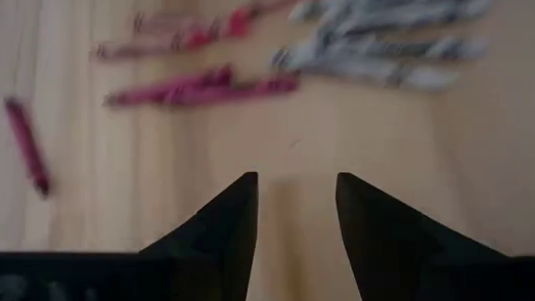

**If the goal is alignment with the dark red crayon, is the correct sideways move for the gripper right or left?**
left

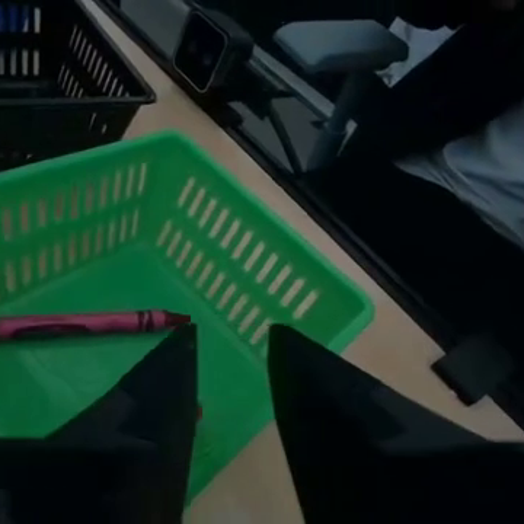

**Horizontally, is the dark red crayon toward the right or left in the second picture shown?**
left

